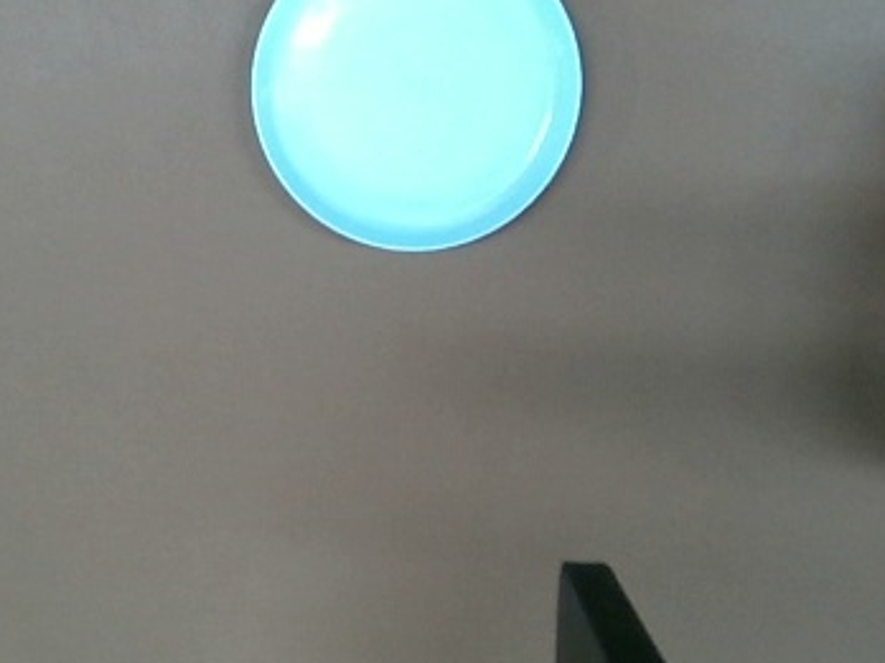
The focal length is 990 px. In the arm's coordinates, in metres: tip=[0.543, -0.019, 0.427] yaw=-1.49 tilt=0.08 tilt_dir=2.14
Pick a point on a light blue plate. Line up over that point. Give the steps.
Light blue plate: pixel (418, 57)
Going straight down, the gripper lands at: (364, 256)
Error right in the picture ≈ 0.034 m
Error up in the picture ≈ 0.117 m
Picture right, in the arm's axes = (cos(yaw), sin(yaw)) = (cos(-1.49), sin(-1.49)) = (0.081, -0.997)
Picture up, in the arm's axes = (-sin(yaw), cos(yaw)) = (0.997, 0.081)
Move = error right × picture right + error up × picture up = 0.034 × (0.081, -0.997) + 0.117 × (0.997, 0.081) = (0.119, -0.024) m
New position = tip + move = (0.543, -0.019) + (0.119, -0.024) = (0.662, -0.043) m
Distance to move = √(0.119² + (-0.024)²) = 0.121 m
Lined up already (within 0.02 m)? 0.121 ≥ 0.02, so no
